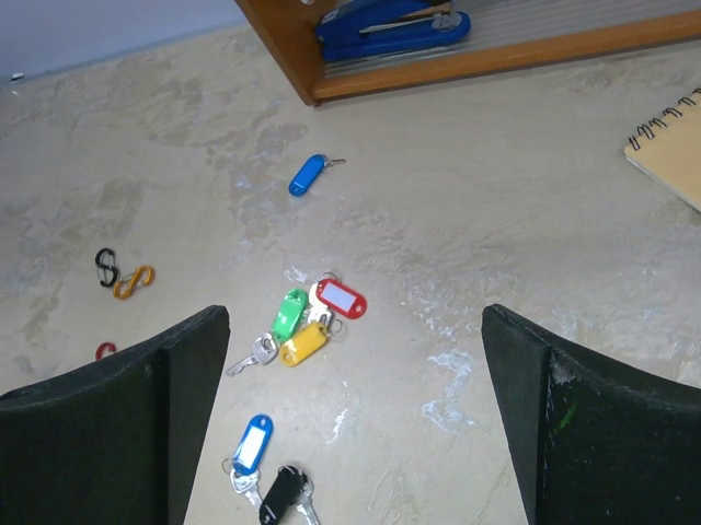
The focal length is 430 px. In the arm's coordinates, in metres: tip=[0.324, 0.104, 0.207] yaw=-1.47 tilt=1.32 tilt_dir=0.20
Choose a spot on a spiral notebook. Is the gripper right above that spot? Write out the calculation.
Spiral notebook: pixel (668, 153)
Where the gripper would land: (450, 387)
Error right in the image: about 0.173 m
Error up in the image: about 0.153 m
Image right, in the arm's axes = (cos(yaw), sin(yaw)) = (cos(-1.47), sin(-1.47)) = (0.101, -0.995)
Image up, in the arm's axes = (-sin(yaw), cos(yaw)) = (0.995, 0.101)
Move = error right * image right + error up * image up = 0.173 * (0.101, -0.995) + 0.153 * (0.995, 0.101) = (0.170, -0.157) m
Target = tip + move = (0.324, 0.104) + (0.170, -0.157) = (0.494, -0.053) m
Length of the move = sqrt(0.170^2 + (-0.157)^2) = 0.231 m
Lined up (within 0.02 m)? 0.231 >= 0.02, so no
